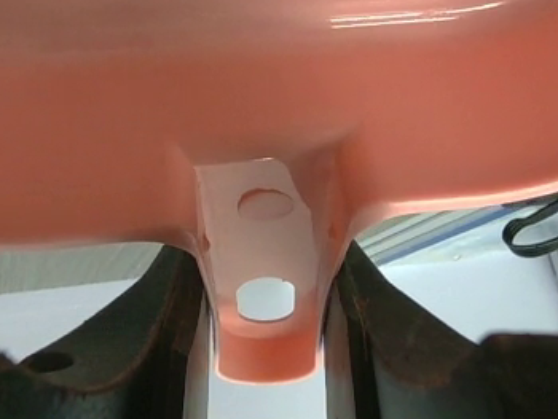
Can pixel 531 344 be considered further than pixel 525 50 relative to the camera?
No

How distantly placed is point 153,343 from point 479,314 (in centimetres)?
51.6

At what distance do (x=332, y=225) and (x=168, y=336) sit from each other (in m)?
0.04

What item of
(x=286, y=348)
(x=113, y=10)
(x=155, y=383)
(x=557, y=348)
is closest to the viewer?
(x=557, y=348)

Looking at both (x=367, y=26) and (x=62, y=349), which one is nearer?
(x=62, y=349)

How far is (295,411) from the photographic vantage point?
0.46m

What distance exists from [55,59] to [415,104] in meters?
0.06

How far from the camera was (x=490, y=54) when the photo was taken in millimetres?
100

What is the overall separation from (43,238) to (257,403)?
14.78 inches

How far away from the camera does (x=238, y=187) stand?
0.10 m

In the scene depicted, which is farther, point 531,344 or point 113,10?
point 113,10

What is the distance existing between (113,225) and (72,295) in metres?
0.33

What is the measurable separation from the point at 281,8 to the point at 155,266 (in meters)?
0.05

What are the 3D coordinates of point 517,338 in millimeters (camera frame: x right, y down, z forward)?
(14, 7, 36)

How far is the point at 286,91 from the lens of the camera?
0.325 feet

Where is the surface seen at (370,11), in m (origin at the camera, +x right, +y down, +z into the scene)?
(0.015, -0.032, 0.099)

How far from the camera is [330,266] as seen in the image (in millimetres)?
110

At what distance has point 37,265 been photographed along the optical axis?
28.0 centimetres

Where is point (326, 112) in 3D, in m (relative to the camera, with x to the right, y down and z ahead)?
(0.007, -0.015, 0.098)

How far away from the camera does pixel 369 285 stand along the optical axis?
103 millimetres

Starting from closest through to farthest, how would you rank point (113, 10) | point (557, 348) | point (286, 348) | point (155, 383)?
point (557, 348) < point (155, 383) < point (113, 10) < point (286, 348)

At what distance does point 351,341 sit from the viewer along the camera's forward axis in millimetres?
81

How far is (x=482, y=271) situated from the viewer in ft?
1.86
